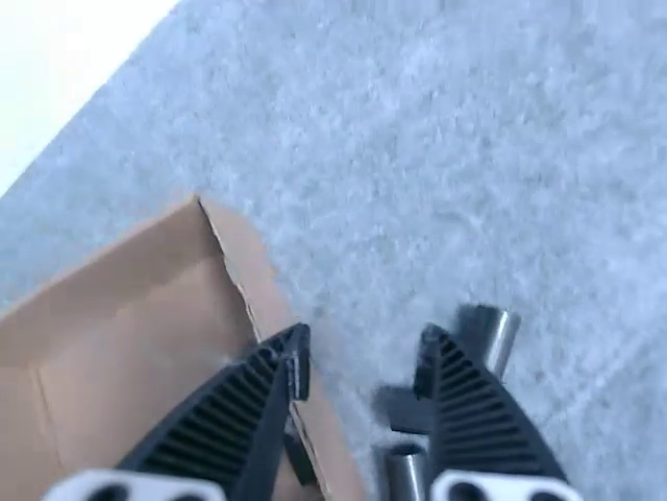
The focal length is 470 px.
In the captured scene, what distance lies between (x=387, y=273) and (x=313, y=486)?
3.91 inches

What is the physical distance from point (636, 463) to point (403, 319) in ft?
0.332

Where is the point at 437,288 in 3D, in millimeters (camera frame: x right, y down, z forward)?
(40, 17, 208)

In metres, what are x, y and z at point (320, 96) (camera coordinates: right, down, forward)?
(-0.013, -0.081, 0.246)

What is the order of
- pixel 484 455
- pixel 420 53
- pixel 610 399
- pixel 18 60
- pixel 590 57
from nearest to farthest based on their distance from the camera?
pixel 484 455, pixel 610 399, pixel 590 57, pixel 420 53, pixel 18 60

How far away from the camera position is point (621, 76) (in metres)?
0.201

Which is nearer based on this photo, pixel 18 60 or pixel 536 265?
pixel 536 265

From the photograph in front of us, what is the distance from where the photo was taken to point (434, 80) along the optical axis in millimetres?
228

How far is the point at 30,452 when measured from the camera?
233 millimetres

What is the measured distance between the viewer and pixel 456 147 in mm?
217

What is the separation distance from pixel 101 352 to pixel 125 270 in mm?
61

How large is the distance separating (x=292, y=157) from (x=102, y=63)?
0.146m

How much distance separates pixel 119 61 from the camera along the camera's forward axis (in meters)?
0.295

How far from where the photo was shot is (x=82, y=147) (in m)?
0.293

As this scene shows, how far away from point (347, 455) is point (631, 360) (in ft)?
0.390

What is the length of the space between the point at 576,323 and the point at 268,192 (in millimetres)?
156

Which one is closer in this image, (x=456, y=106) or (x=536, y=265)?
(x=536, y=265)

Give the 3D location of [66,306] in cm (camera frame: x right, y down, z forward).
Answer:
(-13.6, 2.7, 22.9)

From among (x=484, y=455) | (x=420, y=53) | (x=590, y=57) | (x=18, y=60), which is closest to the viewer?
(x=484, y=455)

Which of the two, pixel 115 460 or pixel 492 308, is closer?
pixel 492 308

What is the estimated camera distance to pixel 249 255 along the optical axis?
0.212m

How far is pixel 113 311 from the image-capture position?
255 millimetres

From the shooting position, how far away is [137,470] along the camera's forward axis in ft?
0.245
